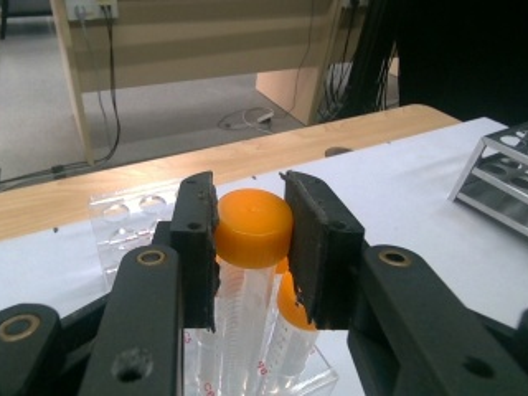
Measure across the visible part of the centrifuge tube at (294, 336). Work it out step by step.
Actual size ≈ 1.4 cm
Endpoints: (273, 332), (315, 341)
Apparent size = √((315 − 273)² + (341 − 332)²) = 43 px
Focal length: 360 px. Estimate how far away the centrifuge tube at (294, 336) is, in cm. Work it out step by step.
Depth = focal length × actual size ÷ apparent size = 360 × 1.4 ÷ 43 = 11.7 cm
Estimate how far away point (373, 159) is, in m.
0.42
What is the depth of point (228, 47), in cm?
148.7
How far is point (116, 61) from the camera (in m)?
1.35
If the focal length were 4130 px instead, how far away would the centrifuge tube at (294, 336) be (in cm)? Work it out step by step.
Depth = focal length × actual size ÷ apparent size = 4130 × 1.4 ÷ 43 = 134.5 cm
